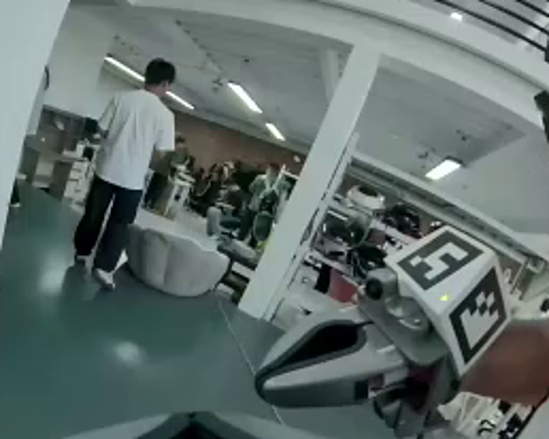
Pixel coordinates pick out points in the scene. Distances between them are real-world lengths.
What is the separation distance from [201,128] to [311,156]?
3559mm

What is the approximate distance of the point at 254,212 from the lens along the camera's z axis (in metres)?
5.11

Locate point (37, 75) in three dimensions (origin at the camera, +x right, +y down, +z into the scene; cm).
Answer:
(-89.0, -61.5, 100.9)

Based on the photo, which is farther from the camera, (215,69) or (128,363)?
(215,69)

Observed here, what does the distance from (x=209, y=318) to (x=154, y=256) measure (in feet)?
2.09

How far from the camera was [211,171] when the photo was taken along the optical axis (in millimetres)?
5583

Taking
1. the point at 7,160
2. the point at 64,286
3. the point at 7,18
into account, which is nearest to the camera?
the point at 7,18

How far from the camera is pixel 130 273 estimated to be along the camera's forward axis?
7.844ft

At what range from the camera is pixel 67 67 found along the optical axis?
3225 millimetres

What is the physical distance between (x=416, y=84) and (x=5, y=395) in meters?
3.52

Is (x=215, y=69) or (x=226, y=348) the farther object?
(x=215, y=69)

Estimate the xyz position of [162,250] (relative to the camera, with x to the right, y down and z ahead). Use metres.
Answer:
(-0.801, 0.217, 2.224)

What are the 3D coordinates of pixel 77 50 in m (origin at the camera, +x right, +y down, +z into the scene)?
(-2.255, -2.191, 3.278)

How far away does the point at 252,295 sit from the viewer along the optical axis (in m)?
2.72

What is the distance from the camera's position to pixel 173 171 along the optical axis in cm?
550.4

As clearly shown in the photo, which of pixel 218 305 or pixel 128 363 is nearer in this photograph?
pixel 128 363

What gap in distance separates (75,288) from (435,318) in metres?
2.11

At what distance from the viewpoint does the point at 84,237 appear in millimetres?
2032

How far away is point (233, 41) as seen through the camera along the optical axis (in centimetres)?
365.4

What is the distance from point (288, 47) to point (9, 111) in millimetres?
3123

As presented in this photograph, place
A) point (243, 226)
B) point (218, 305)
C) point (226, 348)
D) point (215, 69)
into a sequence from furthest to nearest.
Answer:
point (243, 226), point (215, 69), point (218, 305), point (226, 348)

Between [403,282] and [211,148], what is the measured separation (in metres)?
5.69

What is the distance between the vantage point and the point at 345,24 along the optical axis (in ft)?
8.24
